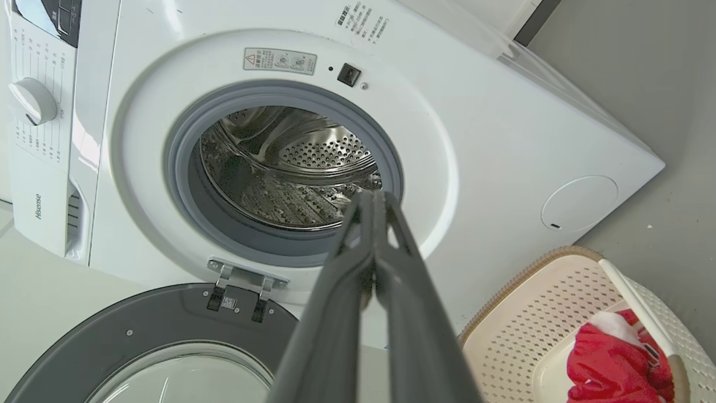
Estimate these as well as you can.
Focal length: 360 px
<question>Looking at this photo, what's the depth of the surface at (618,284)? Tell me briefly.</question>
<answer>In this image, the depth of the surface at (618,284) is roughly 36.7cm.</answer>
<question>How far does the camera sit from the surface at (471,231)? Tell me briefly.</question>
<answer>The distance between the lens and the surface at (471,231) is 57.1cm.</answer>
<question>The surface at (651,20) is less than 30cm from camera, true? Return a boolean.</question>
<answer>False</answer>
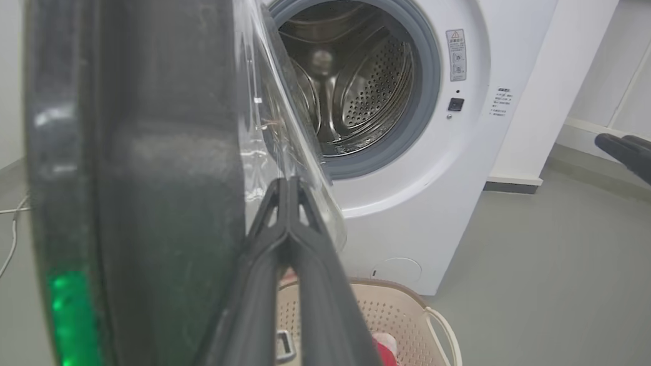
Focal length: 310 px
<question>Looking at this photo, what's the depth of the surface at (470,281)? Tell me briefly.</question>
<answer>In this image, the depth of the surface at (470,281) is roughly 87.6cm.</answer>
<question>How far does the camera sit from the surface at (337,170)? Tell me briefly.</question>
<answer>The distance between the lens and the surface at (337,170) is 59.7cm.</answer>
<question>The surface at (494,181) is less than 90cm from camera, true? Return a boolean.</question>
<answer>False</answer>
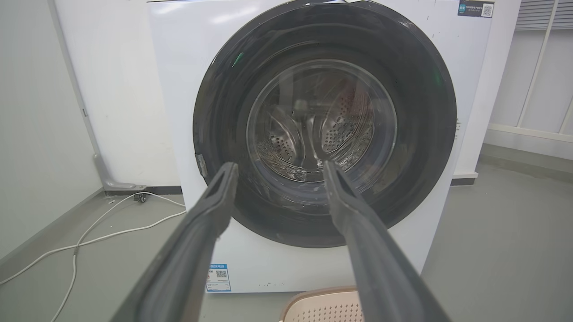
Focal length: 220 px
<question>Looking at this photo, what's the depth of the surface at (133,137)? Tell me briefly.</question>
<answer>In this image, the depth of the surface at (133,137) is roughly 105.1cm.</answer>
<question>How far does the camera sit from the surface at (525,146)? Tell me briefly.</question>
<answer>The distance between the lens and the surface at (525,146) is 140.8cm.</answer>
<question>The surface at (480,179) is less than 270cm from camera, true? Return a boolean.</question>
<answer>True</answer>
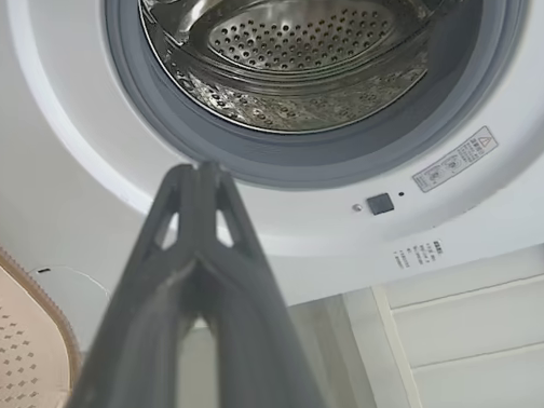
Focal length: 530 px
<question>Looking at this photo, what's the depth of the surface at (100,213)? Tell me briefly.</question>
<answer>In this image, the depth of the surface at (100,213) is roughly 56.2cm.</answer>
<question>How far does the camera sit from the surface at (191,100)? Tell me briefly.</question>
<answer>The distance between the lens and the surface at (191,100) is 52.8cm.</answer>
<question>The surface at (256,8) is less than 52cm from camera, true? Return a boolean.</question>
<answer>False</answer>
